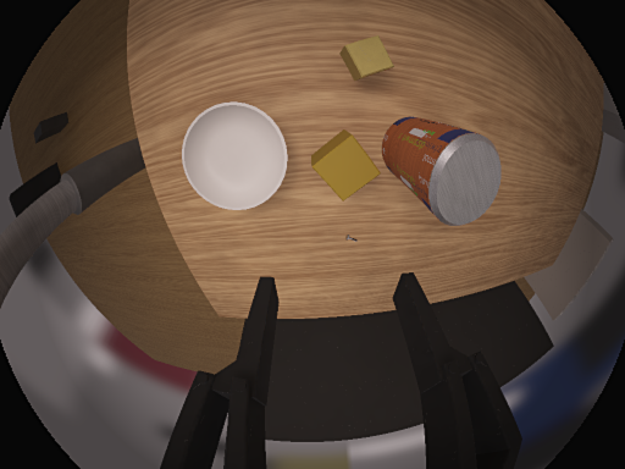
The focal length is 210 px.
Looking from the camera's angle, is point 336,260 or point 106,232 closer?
point 336,260

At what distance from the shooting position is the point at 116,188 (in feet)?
3.362

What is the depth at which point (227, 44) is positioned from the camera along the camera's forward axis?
0.427ft

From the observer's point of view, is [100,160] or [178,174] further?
[100,160]

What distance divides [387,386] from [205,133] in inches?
24.79

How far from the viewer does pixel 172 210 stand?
239 millimetres

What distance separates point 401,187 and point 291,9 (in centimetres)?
23.9

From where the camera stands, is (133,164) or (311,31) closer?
(311,31)

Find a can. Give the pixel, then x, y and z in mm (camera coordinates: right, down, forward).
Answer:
(443, 167), at (82, -42, 105)

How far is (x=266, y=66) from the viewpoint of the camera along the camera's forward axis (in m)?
0.150

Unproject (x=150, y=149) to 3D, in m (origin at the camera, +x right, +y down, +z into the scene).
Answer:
(-0.204, -0.107, 0.187)

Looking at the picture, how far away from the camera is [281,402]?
39.1 centimetres

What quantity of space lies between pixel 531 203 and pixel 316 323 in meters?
0.646

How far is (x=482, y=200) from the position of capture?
11.8cm

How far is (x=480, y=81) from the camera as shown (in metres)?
0.139

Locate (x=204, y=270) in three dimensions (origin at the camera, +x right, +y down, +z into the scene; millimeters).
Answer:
(-180, 60, 306)

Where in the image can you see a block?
(344, 165)

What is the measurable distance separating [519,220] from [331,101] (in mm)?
415

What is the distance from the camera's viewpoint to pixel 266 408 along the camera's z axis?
37.5 cm

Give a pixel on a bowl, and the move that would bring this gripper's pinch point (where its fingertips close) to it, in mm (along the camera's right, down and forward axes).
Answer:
[234,155], offset (-98, -116, 91)
